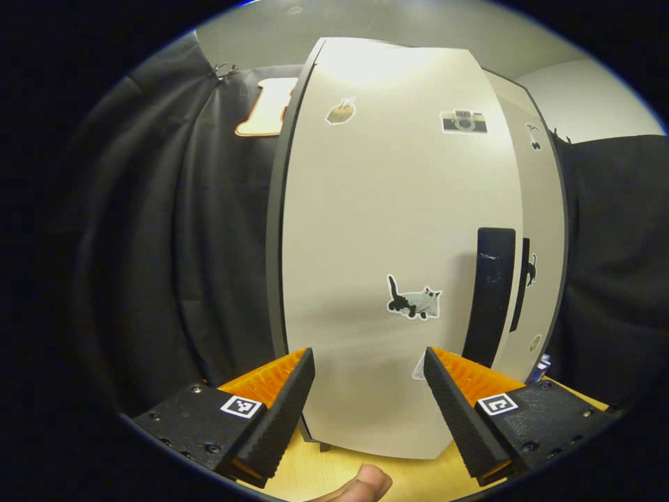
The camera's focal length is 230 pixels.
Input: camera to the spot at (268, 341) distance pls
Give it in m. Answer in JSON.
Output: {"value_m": 0.633}
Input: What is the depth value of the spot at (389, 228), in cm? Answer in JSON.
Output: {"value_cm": 20.3}
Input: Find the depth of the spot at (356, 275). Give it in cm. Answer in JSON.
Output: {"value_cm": 21.4}
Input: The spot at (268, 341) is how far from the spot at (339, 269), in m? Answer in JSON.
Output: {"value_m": 0.558}
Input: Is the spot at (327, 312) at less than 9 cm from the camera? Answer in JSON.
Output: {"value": false}
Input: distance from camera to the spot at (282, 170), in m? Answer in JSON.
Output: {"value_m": 0.243}
